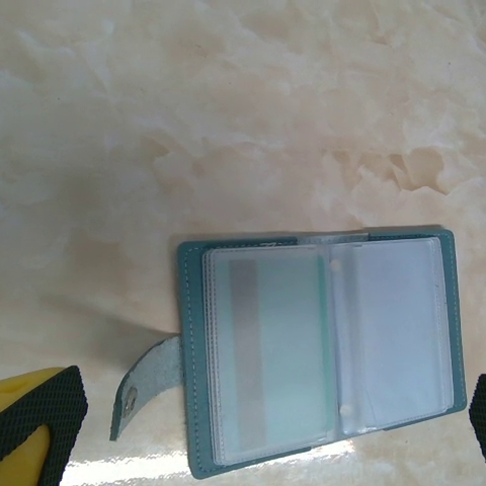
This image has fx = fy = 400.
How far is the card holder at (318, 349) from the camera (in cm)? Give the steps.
Real size ≈ 10.2 cm
Opposite edges: (274, 237), (291, 454)
Size in pixels = √((291 - 274)² + (454 - 237)²) = 218 px
Distance = focal length · real size / size in pixels = 400 · 10.2 / 218 = 18.7 cm
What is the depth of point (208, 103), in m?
0.19
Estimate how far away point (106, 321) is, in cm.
16.5
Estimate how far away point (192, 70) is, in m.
0.18
